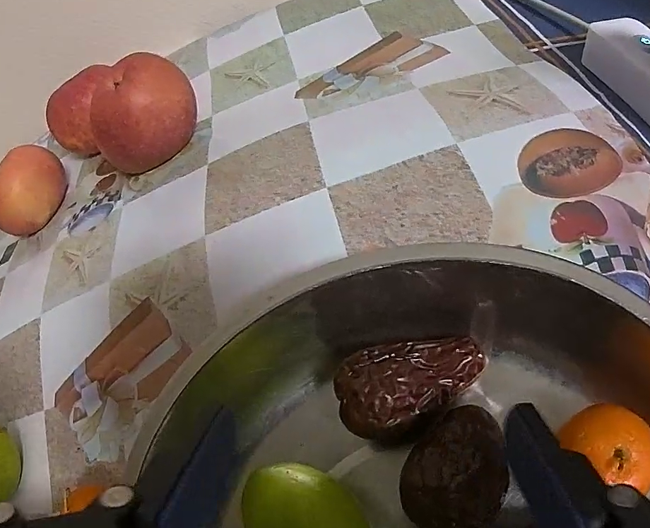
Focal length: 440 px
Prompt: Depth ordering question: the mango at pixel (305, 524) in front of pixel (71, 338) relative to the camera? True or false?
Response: True

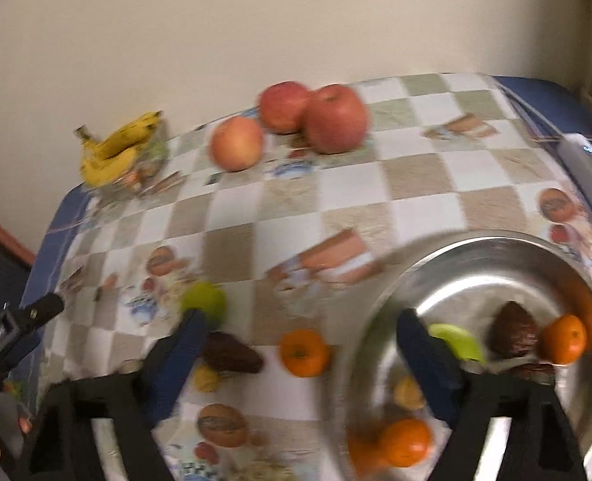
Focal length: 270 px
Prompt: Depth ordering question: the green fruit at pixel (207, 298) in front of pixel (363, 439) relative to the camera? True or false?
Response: False

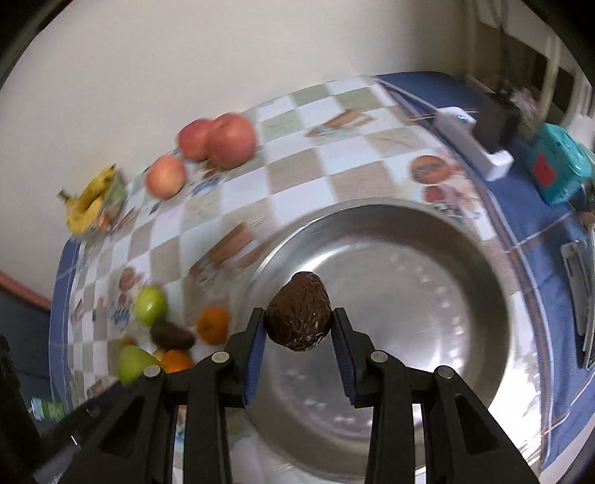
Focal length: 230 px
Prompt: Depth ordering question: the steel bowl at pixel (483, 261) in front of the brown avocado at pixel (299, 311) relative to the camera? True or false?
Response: False

